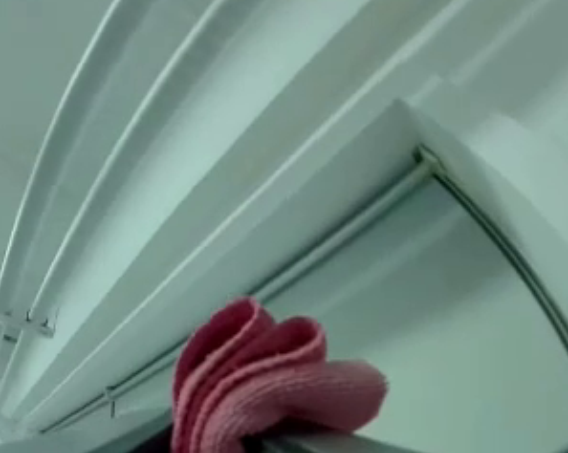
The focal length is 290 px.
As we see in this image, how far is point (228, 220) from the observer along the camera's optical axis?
0.868 meters

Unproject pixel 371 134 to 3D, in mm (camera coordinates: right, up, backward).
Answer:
(207, 212, -687)

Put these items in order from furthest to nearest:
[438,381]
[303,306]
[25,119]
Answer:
[25,119], [303,306], [438,381]

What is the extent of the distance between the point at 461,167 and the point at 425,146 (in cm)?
15.4

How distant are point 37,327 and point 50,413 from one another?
1137 mm

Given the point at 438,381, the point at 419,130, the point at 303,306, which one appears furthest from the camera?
the point at 303,306

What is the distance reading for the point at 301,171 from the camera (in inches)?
29.34

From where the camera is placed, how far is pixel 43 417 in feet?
4.931

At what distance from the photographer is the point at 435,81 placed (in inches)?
23.59

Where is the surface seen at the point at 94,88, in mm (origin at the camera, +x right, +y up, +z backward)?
(-441, 362, -590)

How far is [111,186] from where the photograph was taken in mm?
769

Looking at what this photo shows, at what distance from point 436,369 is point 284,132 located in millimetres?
697

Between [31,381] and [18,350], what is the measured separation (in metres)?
0.669

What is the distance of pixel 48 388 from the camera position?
1.512 m

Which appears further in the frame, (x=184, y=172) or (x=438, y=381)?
(x=184, y=172)

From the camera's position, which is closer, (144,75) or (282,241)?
(282,241)

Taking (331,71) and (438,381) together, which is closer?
(438,381)

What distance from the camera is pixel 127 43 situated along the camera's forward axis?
55.9cm

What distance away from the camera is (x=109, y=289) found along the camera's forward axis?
1.042m

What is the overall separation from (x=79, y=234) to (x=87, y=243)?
1.92 inches

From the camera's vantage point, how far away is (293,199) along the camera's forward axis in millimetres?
746

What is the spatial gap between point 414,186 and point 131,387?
1.459 meters

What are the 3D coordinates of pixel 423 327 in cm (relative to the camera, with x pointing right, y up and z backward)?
(31.0, -20.7, -60.4)
